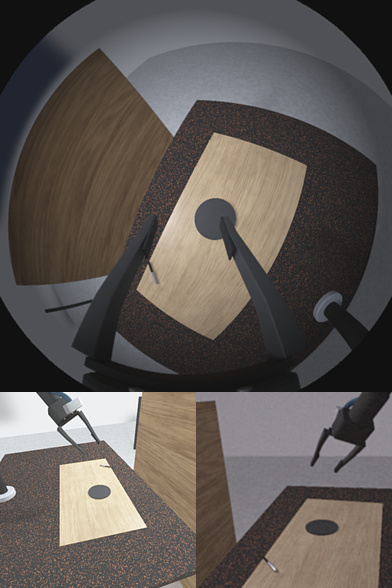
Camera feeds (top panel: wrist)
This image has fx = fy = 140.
The distance from the camera to the coaster at (212, 217) is 12.0 inches.
Seen from the camera, pixel (49, 153) lies at a depth of 9.9 inches.
The range from the camera to the plug at (153, 273) is 12.2 inches.
Of pixel (194, 201) and pixel (275, 102), the shallower in depth is pixel (194, 201).
The range from the camera to pixel (337, 176) is 8.7 inches.
The distance from the camera to pixel (213, 178) is 12.9 inches.
The distance between the lens and pixel (271, 220) is 10.4 inches.
